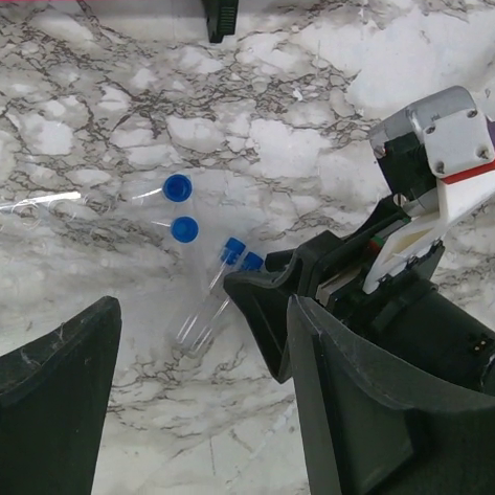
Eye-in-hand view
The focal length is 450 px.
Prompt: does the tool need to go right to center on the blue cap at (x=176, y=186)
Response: no

